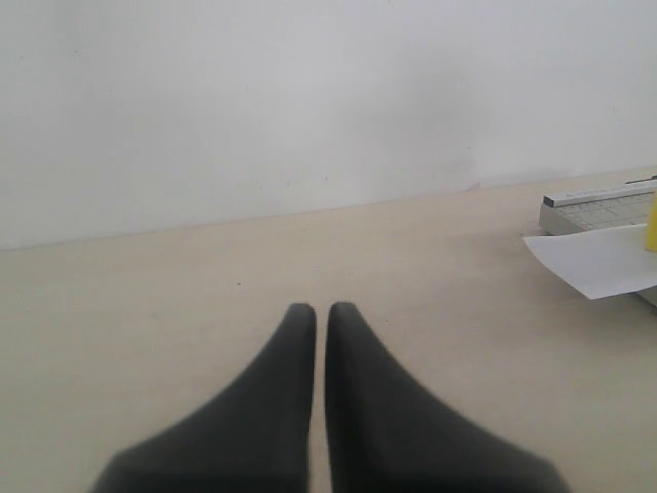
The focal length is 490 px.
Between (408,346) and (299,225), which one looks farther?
(299,225)

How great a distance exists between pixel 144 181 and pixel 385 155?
32.5 centimetres

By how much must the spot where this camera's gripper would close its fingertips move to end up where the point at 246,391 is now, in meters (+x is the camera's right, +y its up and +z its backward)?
(-0.011, 0.003, 0.046)

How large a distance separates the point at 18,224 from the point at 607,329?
26.57 inches

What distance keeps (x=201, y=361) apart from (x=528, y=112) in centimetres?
55.3

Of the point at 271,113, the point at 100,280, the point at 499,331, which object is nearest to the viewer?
the point at 499,331

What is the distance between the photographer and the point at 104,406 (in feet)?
1.312

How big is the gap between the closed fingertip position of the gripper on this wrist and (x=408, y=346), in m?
0.337

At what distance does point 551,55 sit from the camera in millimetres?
671

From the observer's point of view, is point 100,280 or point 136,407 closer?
point 136,407

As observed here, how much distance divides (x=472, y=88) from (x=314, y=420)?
0.491m

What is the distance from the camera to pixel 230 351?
0.449 meters

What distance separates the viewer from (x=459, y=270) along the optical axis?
547 millimetres

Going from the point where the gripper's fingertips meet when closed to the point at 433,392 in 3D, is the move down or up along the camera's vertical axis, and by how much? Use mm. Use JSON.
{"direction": "down", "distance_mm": 103}

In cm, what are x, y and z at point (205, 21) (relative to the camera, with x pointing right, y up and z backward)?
(-13.2, 23.3, -57.1)

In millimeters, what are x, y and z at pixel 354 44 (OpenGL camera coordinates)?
(41, 223, -615)

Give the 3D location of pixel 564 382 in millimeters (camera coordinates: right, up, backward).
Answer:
(190, -124, -391)

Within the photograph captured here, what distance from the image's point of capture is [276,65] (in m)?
0.608

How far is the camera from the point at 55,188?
2.055 ft

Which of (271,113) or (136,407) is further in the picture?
(271,113)

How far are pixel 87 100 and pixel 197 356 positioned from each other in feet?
1.119

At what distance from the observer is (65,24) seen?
54.7cm

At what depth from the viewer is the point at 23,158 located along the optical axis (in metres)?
0.603

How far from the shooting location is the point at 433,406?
7.3 cm

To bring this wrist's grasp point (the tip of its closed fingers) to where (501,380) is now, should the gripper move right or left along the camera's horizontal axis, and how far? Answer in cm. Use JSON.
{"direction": "right", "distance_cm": 14.3}

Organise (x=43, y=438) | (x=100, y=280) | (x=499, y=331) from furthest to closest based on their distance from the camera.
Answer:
1. (x=100, y=280)
2. (x=499, y=331)
3. (x=43, y=438)

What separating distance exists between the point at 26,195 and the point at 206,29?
1.005 feet
